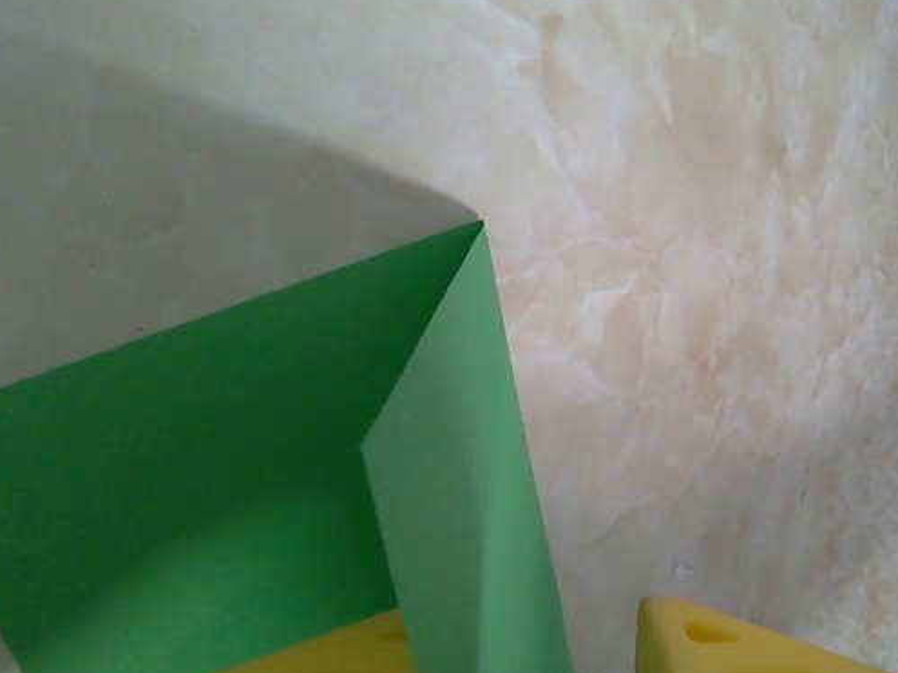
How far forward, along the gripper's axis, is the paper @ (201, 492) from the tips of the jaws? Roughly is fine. 2 centimetres
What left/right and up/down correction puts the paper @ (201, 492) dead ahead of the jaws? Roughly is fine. 5 centimetres to the left / 1 centimetre up
